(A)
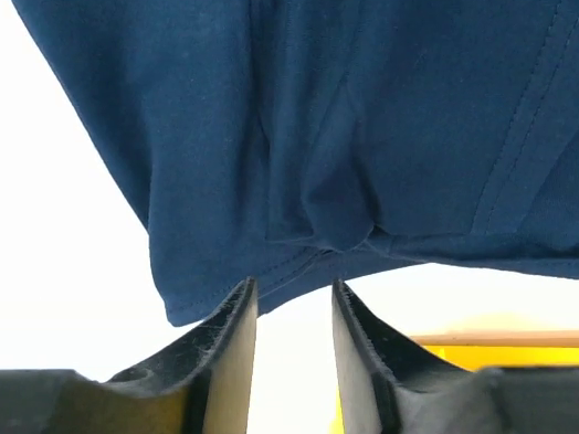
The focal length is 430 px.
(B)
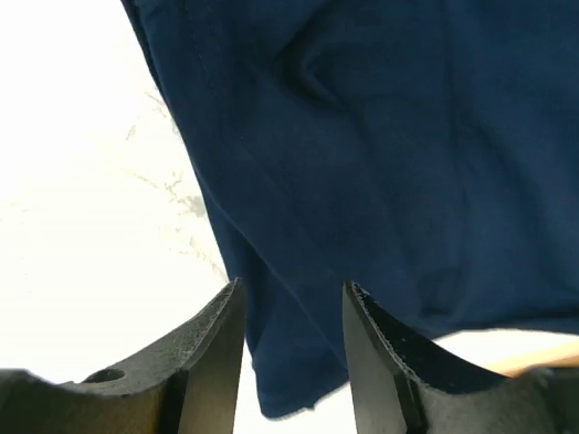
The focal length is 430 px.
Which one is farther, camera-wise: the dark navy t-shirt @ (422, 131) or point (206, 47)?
dark navy t-shirt @ (422, 131)

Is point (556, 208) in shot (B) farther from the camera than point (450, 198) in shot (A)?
Yep

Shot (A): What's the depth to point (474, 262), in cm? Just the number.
19

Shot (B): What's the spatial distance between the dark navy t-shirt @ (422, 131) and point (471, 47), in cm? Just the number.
4

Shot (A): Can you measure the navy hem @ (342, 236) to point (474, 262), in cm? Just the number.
6

